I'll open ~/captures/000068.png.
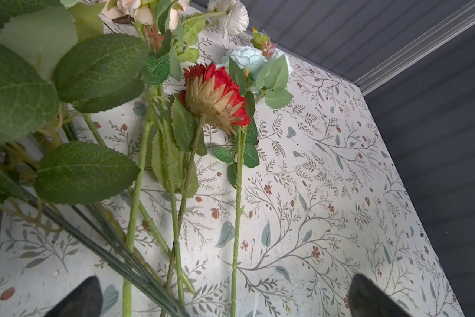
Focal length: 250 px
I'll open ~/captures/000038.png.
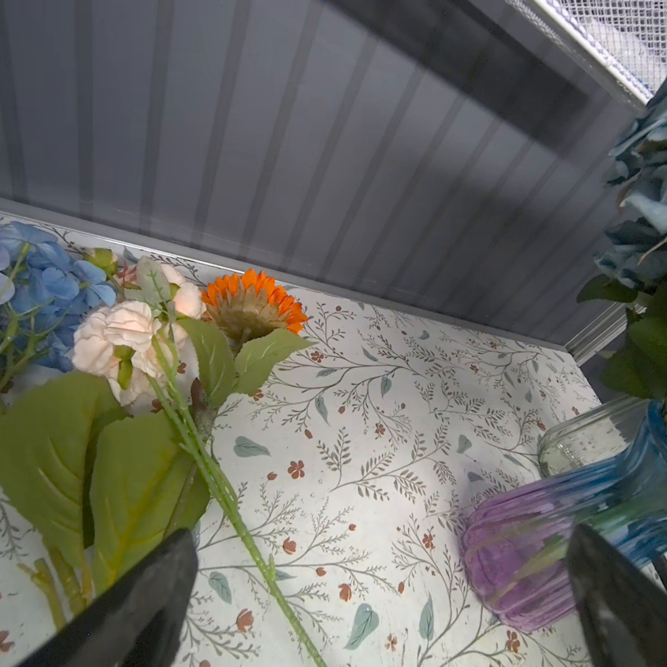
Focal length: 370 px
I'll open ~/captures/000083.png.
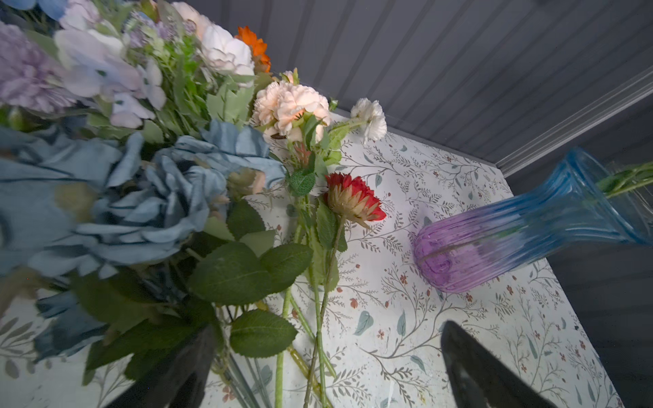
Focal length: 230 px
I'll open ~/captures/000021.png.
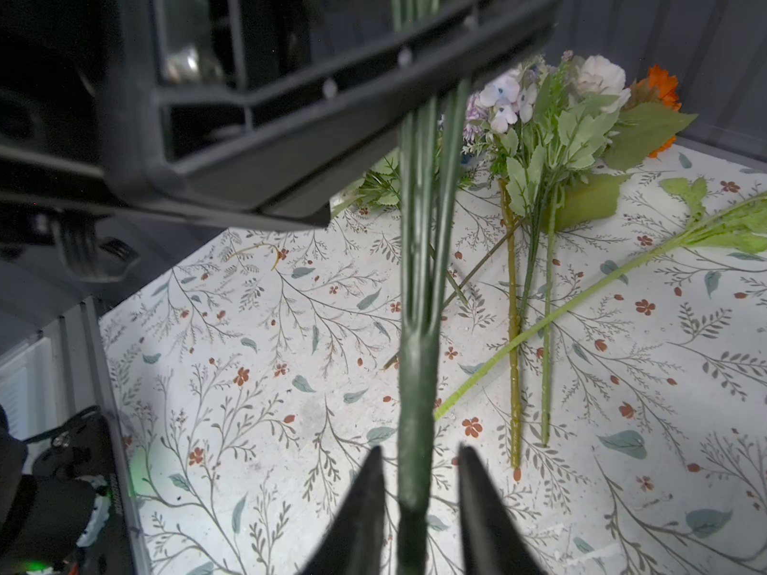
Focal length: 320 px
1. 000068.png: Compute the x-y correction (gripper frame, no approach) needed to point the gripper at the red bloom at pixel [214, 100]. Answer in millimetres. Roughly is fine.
8 mm to the left; 5 mm up
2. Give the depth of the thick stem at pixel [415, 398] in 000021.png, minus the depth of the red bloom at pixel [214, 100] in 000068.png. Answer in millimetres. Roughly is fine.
-207 mm
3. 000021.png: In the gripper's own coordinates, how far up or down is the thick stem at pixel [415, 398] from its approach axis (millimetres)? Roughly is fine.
33 mm up
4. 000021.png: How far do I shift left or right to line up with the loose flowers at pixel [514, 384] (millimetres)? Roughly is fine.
84 mm to the right
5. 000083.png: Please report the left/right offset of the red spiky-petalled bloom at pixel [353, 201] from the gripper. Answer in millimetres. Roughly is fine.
37 mm to the right
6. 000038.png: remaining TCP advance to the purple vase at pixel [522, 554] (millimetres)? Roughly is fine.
137 mm
